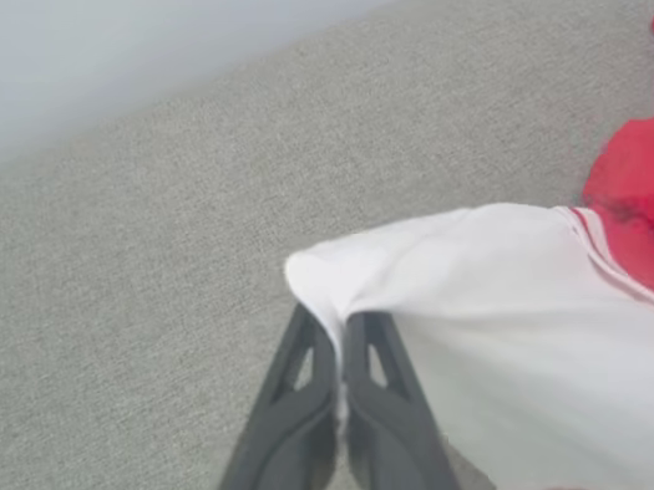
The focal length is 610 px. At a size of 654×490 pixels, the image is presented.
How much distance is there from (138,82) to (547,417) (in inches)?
21.33

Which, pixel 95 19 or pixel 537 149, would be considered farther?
pixel 95 19

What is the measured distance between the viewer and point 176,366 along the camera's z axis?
0.28m

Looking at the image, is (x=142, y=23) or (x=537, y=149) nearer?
(x=537, y=149)

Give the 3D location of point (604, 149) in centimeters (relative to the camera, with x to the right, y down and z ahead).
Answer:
(13.0, -4.5, 27.8)

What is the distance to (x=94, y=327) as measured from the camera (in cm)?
29.9

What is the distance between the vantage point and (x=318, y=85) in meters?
0.38

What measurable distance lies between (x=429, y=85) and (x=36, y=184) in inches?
9.69

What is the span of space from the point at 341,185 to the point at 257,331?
91 millimetres

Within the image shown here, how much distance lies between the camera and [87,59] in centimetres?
54.7

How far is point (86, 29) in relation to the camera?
0.53 m

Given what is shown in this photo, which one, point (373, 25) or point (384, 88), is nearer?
point (384, 88)

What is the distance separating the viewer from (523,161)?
306 mm

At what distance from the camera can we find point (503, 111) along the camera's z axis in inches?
13.04

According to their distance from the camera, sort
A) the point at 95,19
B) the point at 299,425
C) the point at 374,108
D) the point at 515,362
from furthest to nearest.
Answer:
the point at 95,19, the point at 374,108, the point at 515,362, the point at 299,425

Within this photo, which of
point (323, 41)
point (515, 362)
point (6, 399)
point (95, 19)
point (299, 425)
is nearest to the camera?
point (299, 425)

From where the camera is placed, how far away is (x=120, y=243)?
13.02 inches

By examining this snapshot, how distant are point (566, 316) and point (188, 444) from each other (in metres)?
0.18

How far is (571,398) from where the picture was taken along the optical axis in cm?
12.2

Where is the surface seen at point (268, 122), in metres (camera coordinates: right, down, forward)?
(-0.034, -0.073, 0.369)

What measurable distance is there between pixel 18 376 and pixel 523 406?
25.4 cm

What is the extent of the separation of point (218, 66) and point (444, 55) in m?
0.29

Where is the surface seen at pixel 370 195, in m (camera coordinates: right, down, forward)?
(0.023, -0.025, 0.312)
